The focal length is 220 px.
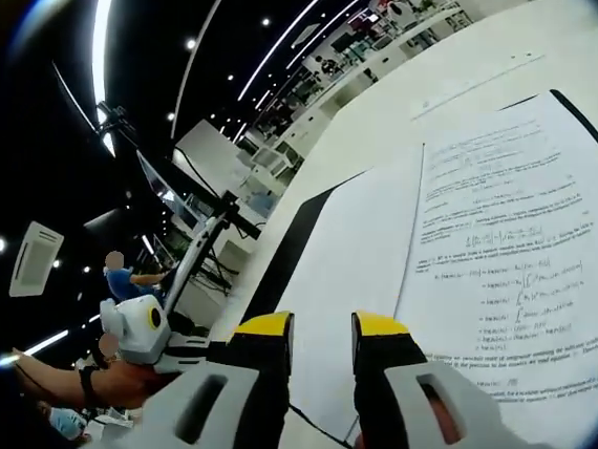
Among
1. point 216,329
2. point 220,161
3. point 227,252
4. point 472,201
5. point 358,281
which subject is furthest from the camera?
point 220,161

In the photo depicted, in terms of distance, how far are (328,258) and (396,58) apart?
217.7 cm

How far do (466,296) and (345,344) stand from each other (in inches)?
3.80

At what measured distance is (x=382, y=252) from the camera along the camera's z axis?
18.5 centimetres

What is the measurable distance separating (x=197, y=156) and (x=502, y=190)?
185.67 inches

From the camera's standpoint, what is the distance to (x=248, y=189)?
164.50 inches

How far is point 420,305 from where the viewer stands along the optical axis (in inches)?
4.78

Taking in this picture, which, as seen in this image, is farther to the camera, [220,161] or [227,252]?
[220,161]

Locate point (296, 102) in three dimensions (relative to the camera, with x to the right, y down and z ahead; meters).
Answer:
(-0.110, -2.886, 4.688)

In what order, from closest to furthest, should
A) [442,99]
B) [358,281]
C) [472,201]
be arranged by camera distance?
[472,201], [358,281], [442,99]

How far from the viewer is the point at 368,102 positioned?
24.48 inches

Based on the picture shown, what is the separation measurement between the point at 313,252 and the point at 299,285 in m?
0.052

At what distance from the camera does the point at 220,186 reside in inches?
159.77

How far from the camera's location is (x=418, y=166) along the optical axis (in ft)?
0.696

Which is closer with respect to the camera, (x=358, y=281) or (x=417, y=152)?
(x=358, y=281)

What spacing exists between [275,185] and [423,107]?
3305 millimetres

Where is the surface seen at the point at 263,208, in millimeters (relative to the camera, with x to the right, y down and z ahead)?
(-607, -278, 3784)

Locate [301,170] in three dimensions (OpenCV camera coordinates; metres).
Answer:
(0.007, -0.173, 0.699)

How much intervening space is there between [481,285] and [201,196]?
0.642m

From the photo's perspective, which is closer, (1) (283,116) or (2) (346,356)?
(2) (346,356)

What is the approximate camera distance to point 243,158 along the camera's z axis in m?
3.719

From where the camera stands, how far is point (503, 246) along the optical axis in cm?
9.0

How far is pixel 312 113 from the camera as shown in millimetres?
2495
